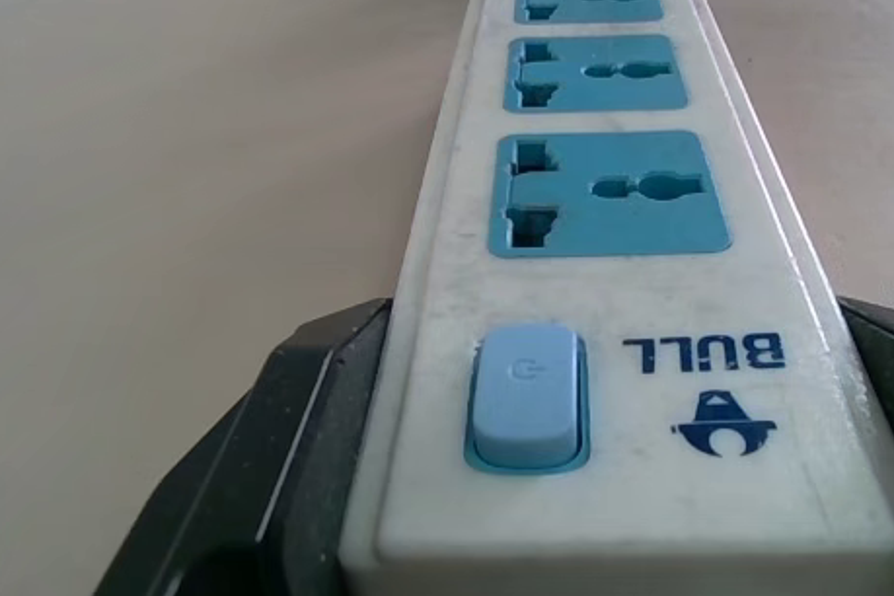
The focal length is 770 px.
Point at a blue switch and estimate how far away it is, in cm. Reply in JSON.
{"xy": [528, 396], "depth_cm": 7.7}
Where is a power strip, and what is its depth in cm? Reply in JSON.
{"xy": [633, 493], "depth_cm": 7.1}
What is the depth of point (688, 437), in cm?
7.6
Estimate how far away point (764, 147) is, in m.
0.124
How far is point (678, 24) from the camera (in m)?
0.166
